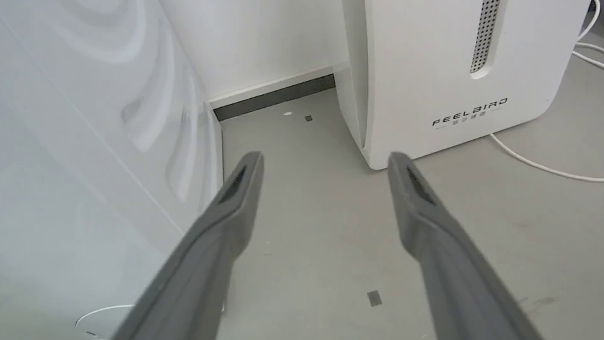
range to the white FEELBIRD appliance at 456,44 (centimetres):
41.6
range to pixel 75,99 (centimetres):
27.7
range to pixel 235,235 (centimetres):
8.6
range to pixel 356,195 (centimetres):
60.0
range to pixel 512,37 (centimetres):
42.7
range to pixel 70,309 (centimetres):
38.5
